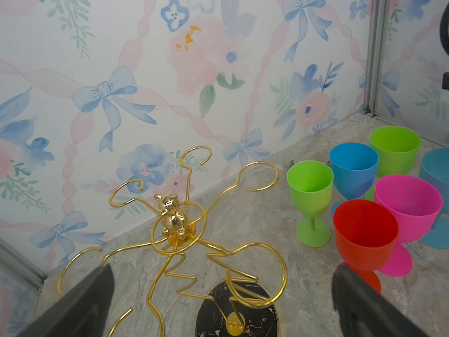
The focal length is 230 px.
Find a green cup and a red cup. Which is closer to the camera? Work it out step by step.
Green cup: at (309, 176), depth ≈ 47.4 cm
Red cup: at (366, 227), depth ≈ 38.1 cm
Comparison: 38.1 < 47.4
Closer to the camera: red cup
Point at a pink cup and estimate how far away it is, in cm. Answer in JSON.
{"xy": [412, 198], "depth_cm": 38.9}
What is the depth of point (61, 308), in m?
0.070
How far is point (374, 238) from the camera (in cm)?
37.6
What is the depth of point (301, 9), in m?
0.626
